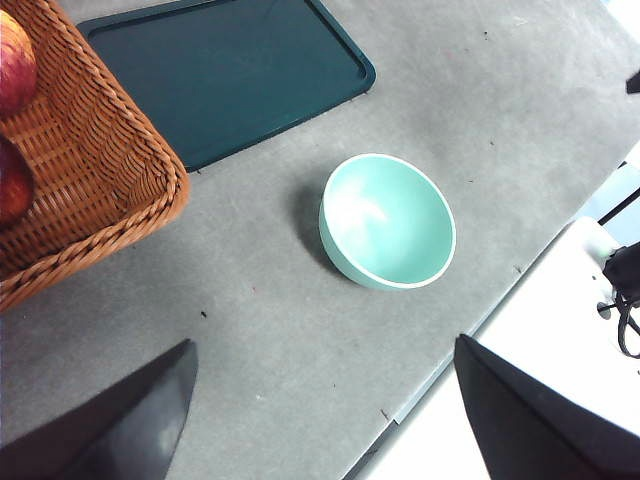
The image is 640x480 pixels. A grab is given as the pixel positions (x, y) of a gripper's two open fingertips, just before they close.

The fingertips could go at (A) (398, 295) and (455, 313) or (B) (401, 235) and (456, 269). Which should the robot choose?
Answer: B

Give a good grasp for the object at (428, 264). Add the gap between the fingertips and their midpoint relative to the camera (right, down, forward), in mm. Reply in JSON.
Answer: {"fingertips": [[317, 158], [355, 204]], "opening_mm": 55, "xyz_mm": [8, -54, 411]}

